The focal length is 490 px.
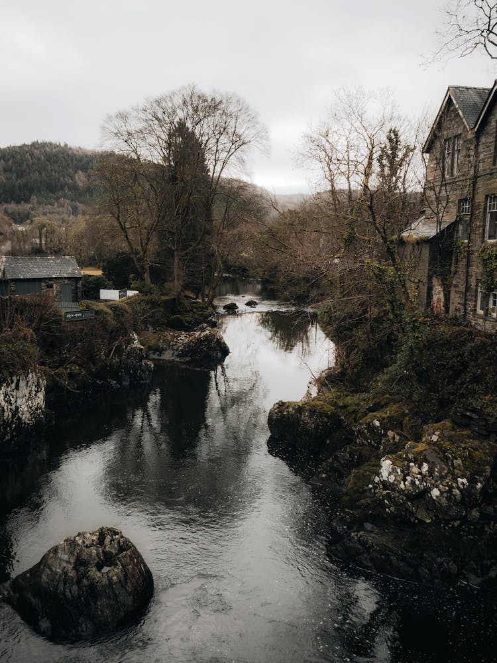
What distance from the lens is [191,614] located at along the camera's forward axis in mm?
12180

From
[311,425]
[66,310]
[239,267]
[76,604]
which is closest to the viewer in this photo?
[76,604]

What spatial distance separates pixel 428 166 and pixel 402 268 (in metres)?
9.35

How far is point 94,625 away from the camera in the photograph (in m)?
11.8

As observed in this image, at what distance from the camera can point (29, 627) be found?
1177 cm

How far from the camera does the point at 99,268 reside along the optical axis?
56.5 m

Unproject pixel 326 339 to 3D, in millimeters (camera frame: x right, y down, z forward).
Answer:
(6354, 676, 40125)

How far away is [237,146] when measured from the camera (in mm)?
41125

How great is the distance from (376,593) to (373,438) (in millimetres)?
6586

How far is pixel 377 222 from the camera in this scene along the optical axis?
65.4ft

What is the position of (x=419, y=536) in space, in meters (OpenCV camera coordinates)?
(4.93, 5.88, 14.14)

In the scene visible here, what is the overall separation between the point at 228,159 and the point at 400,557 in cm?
3515

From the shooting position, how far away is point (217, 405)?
26.5m

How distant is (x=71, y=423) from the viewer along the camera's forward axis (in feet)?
78.5

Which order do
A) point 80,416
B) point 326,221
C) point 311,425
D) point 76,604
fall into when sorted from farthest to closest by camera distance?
point 326,221 → point 80,416 → point 311,425 → point 76,604

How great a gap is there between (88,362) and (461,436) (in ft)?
65.7

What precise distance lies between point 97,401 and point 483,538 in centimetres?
1996

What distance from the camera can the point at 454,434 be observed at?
16.0 m

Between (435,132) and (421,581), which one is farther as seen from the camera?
(435,132)

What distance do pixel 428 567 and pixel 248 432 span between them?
428 inches

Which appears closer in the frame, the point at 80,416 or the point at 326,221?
the point at 80,416

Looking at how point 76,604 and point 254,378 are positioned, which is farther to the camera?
point 254,378

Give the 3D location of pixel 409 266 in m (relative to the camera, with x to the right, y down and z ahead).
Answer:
(6.99, -2.84, 21.38)
